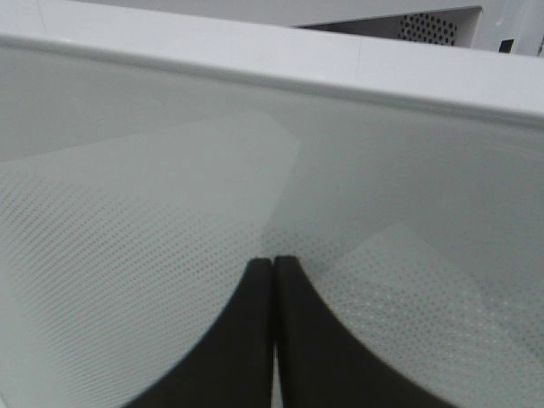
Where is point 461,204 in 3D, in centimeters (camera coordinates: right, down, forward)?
(4.3, 0.0, 10.1)

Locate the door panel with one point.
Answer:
(168, 211)

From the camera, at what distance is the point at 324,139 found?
100 mm

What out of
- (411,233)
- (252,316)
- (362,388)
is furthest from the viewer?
(411,233)

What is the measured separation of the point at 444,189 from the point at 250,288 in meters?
0.049

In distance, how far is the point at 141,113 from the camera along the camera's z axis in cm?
10.7

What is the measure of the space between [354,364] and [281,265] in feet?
0.137

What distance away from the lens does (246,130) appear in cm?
10.3

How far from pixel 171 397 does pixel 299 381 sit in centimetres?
1.8

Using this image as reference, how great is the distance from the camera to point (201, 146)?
0.109 metres

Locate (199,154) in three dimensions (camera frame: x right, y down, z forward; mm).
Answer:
(-18, -12, 110)

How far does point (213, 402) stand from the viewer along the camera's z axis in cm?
6.2

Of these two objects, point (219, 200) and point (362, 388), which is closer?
point (362, 388)

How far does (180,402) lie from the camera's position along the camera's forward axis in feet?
0.206

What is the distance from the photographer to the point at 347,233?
0.374 feet

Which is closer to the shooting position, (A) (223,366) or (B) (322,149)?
(A) (223,366)

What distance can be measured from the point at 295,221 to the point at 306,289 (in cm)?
2.2

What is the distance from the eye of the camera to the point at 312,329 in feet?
0.273
